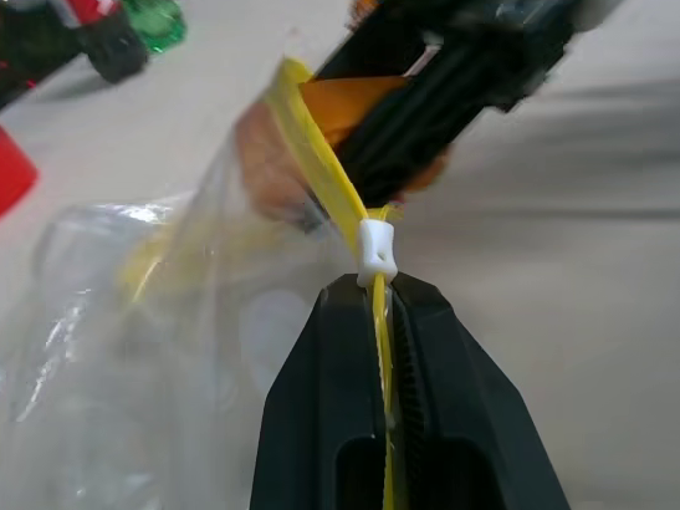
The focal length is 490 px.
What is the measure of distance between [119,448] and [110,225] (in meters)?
0.143

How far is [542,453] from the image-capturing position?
6.1cm

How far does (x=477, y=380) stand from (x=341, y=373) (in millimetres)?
19

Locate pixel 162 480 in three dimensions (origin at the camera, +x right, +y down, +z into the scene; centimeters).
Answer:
(-5.6, 7.1, 15.4)

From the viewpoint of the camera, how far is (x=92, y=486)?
0.160m

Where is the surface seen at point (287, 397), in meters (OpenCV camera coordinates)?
(-0.007, 0.019, 0.067)

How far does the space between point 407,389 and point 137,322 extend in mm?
164

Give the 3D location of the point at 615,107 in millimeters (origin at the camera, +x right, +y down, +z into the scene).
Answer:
(121, -65, 218)

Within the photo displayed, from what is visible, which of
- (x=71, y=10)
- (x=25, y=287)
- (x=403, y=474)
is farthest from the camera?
(x=71, y=10)

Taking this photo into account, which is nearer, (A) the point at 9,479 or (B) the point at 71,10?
(A) the point at 9,479

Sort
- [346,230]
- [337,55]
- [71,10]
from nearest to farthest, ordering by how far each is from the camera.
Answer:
[346,230], [337,55], [71,10]

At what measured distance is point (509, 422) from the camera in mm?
64

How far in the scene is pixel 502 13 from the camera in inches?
4.68

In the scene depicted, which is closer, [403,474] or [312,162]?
[403,474]

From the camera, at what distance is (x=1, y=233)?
1.092 feet

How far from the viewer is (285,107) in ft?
0.443

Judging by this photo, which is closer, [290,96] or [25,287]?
[290,96]

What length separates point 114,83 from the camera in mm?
491

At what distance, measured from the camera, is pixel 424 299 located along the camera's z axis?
0.083m

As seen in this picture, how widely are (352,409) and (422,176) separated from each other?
9.3 centimetres

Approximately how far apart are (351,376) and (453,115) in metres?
0.086

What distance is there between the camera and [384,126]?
130mm

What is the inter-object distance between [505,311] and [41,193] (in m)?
0.347
